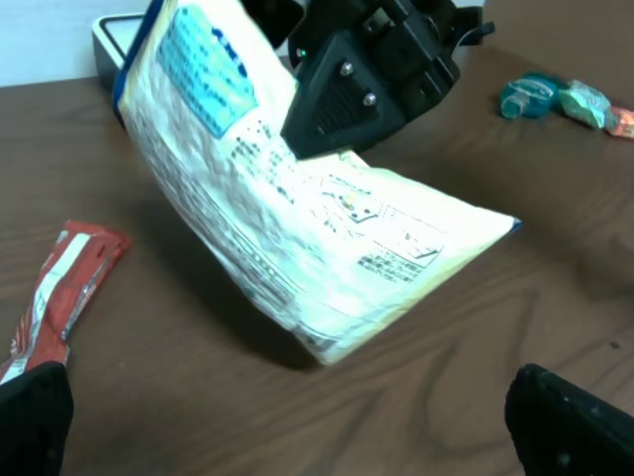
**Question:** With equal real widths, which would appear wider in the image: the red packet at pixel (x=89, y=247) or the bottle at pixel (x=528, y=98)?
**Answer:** the red packet

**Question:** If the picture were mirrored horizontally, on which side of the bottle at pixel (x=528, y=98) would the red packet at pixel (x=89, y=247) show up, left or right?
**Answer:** right

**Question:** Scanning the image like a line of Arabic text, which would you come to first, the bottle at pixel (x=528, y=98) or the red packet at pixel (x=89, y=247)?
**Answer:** the bottle

